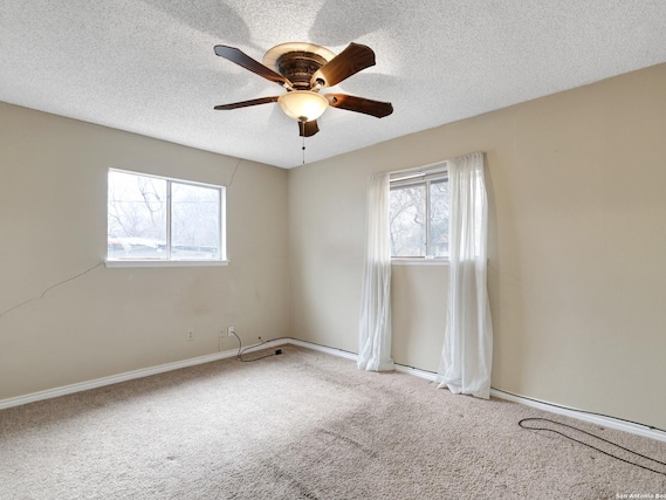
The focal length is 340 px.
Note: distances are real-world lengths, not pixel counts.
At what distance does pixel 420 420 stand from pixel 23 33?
3.42 metres

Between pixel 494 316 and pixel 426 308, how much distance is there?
0.67 meters

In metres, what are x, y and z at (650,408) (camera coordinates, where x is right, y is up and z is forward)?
(2.08, -1.04, 2.19)

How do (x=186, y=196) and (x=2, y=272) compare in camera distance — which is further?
(x=186, y=196)

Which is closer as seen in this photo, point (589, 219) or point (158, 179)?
point (589, 219)

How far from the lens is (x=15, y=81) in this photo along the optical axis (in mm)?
2453

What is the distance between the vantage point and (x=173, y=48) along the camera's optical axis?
6.74 ft

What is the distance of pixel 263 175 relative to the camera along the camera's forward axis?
15.1ft

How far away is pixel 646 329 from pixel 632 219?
2.42ft

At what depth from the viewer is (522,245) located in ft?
9.01

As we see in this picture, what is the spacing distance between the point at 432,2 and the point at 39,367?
12.7ft

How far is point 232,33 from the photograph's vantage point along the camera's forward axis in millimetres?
1911

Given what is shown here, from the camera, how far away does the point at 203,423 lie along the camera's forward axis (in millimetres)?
2508

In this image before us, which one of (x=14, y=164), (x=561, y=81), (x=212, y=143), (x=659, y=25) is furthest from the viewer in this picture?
(x=212, y=143)

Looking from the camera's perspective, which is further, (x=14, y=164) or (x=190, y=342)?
(x=190, y=342)

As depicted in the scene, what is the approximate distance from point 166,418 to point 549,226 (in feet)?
10.7

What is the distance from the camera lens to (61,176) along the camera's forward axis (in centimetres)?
304

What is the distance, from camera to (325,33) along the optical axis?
74.3 inches

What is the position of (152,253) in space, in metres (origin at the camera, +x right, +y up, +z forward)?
(-1.90, -0.04, 3.67)

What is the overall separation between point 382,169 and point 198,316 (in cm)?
264

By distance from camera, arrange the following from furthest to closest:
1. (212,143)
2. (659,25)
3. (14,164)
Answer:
(212,143)
(14,164)
(659,25)

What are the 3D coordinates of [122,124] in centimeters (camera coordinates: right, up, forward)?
(-195, 116, 323)

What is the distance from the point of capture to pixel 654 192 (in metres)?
2.19
